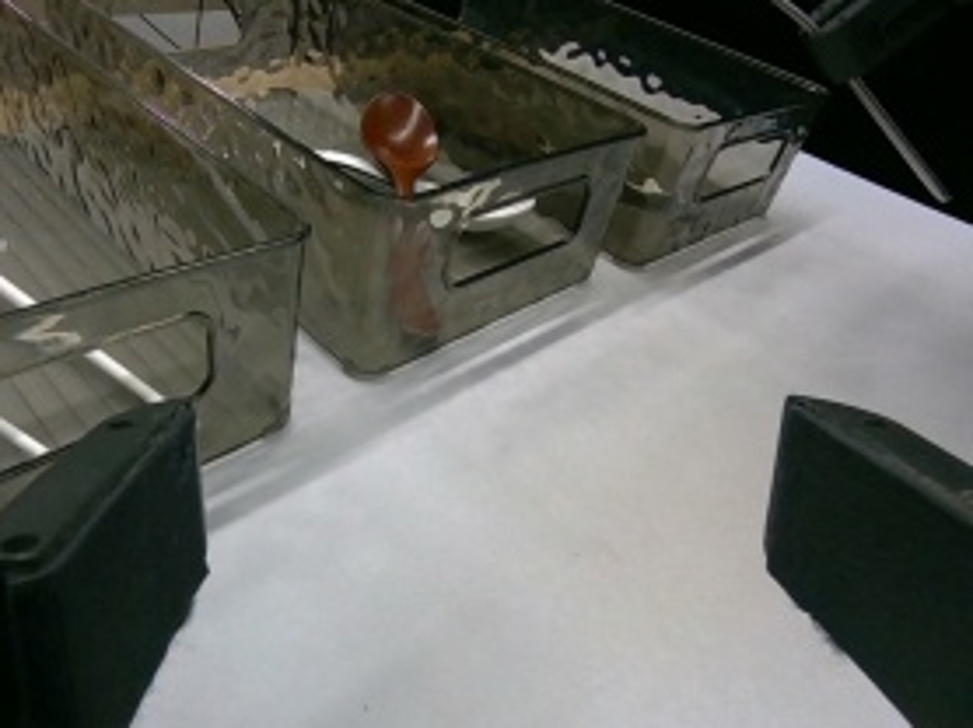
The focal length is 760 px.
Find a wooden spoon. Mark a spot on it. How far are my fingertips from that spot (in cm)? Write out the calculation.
Where the fingertips would meet: at (491, 437), depth ≈ 11.4 cm
Wooden spoon: at (397, 131), depth ≈ 38.3 cm
Ahead = object depth - fingertip depth = 38.3 - 11.4 = 26.9 cm
Right of the fingertips ≈ -2.4 cm
Down from the fingertips ≈ -13.7 cm
Total distance = √(ahead² + right² + down²) = √(26.9² + (-2.4)² + (-13.7)²) = 30.3 cm
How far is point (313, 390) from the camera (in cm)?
28.0
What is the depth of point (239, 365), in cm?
22.6
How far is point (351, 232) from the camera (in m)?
0.25
